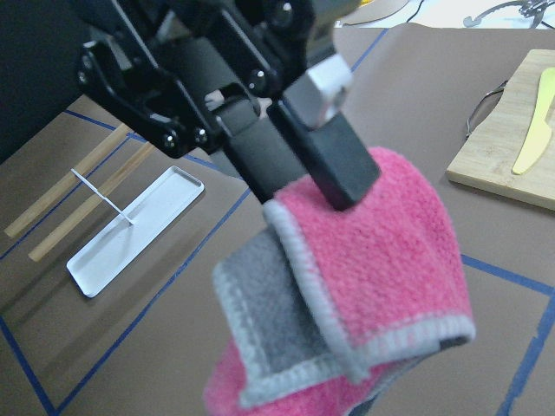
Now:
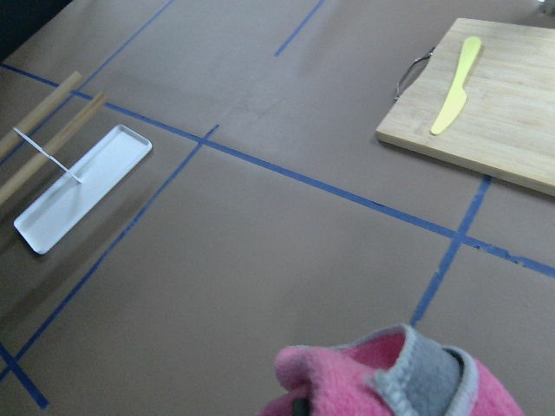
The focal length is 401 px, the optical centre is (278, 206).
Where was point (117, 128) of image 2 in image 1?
[171, 169]
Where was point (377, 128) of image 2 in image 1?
[448, 167]
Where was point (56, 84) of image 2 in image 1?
[113, 127]
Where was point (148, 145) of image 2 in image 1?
[201, 186]
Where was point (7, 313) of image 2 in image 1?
[53, 359]
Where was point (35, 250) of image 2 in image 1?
[84, 293]
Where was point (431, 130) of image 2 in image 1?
[513, 169]
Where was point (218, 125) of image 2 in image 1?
hidden
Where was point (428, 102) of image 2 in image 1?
[507, 139]
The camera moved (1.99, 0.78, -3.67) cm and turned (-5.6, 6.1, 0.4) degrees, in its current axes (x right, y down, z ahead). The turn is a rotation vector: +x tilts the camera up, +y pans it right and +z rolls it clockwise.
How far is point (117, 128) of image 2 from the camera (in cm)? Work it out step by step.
Match in image 1: (171, 169)
Lens distortion: small
Corrected for the turn = (171, 169) rotated by (5.6, -6.1, -0.4) degrees = (121, 128)
Parallax in x = 121 - 117 = 4 px, too small to triangulate
Depth by eye ≈ 72.0 cm
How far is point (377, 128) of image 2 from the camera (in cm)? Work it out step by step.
Match in image 1: (448, 167)
Lens distortion: small
Corrected for the turn = (448, 167) rotated by (5.6, -6.1, -0.4) degrees = (401, 128)
Parallax in x = 401 - 377 = 24 px
Pixels from centre = 401 - 278 = 123 px
Depth = (focal length × move right - pixels from centre × move ahead) / parallax = (401 × 1.99 - 123 × (-3.67)) / 24 = (797.99 - (-451.41)) / 24 = 1249.4 / 24 = 52.1 cm
